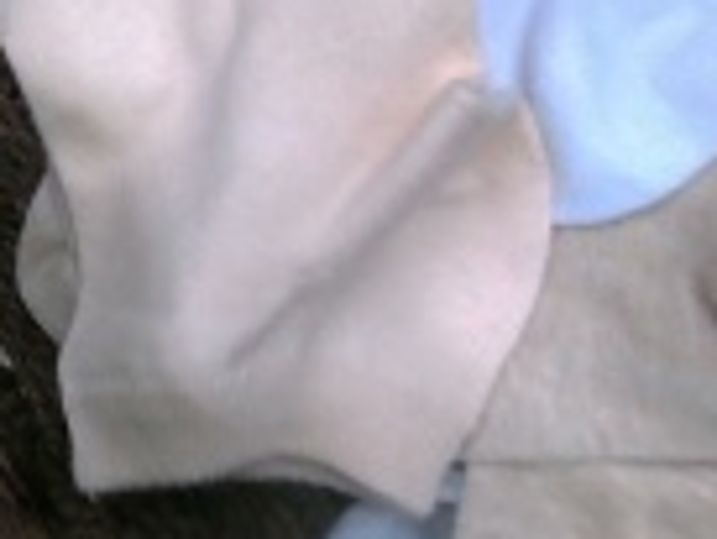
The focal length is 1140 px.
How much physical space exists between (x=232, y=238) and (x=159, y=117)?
2.7 cm

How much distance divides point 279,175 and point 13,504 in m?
0.070

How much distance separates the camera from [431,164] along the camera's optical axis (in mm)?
178

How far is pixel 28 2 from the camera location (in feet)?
0.607

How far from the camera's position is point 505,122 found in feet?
0.631

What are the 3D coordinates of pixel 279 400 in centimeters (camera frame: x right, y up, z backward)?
(-1.3, -2.1, -18.6)

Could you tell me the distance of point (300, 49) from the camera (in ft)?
0.581

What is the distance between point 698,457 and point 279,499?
74 mm

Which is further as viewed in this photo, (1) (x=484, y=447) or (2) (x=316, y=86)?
(1) (x=484, y=447)

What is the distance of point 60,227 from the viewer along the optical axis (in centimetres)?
20.0

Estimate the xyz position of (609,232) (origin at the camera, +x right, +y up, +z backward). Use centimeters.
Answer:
(4.1, 0.6, -19.7)

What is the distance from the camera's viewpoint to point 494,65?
200mm

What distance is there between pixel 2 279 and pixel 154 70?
54 mm

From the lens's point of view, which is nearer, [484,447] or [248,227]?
[248,227]

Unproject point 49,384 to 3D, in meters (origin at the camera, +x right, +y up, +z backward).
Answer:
(-0.059, -0.022, -0.212)

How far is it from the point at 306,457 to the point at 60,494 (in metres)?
0.053

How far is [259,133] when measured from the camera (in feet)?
0.582

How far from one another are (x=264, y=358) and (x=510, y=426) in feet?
0.152

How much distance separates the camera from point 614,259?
0.644 feet

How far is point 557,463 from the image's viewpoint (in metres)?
0.200
